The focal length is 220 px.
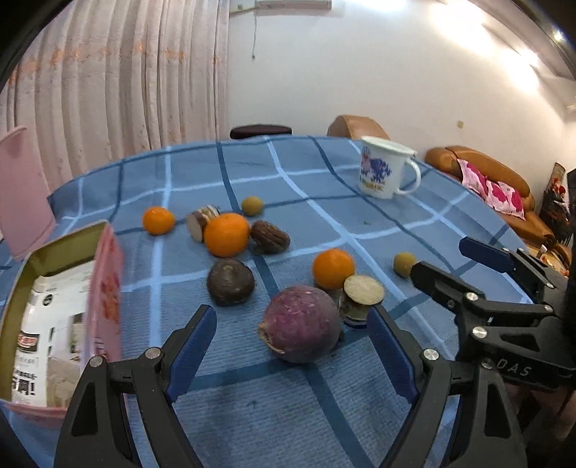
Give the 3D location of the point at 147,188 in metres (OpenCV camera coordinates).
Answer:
(-0.254, -0.106, 0.324)

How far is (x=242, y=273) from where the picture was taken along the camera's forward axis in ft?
0.56

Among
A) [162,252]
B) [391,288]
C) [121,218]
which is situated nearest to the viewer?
[391,288]

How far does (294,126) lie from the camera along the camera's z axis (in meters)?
2.28

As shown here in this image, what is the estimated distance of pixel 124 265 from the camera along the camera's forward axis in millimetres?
194

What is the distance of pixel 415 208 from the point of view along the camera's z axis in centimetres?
34.1

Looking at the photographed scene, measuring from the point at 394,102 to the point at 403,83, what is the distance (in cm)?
27.3

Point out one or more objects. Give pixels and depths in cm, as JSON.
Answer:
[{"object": "blue checked table", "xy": [360, 425], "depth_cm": 10.1}, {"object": "pink tin", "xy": [104, 288], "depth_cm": 13.3}, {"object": "orange", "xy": [333, 268], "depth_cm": 17.5}, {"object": "purple fruit", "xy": [301, 324], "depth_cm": 11.5}]

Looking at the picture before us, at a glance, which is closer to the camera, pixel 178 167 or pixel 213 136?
pixel 178 167

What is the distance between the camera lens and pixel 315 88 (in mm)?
1967

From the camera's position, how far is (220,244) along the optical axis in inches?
7.98

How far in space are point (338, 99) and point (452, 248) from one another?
2.43 m

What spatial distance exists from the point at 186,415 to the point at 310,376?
8.8 centimetres

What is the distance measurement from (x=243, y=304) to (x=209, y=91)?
232.8 centimetres

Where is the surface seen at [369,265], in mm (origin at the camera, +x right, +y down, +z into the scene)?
(81, 18, 216)

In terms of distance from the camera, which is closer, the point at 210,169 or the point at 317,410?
the point at 317,410

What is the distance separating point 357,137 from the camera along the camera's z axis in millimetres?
1221

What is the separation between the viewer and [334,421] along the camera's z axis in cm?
10.5
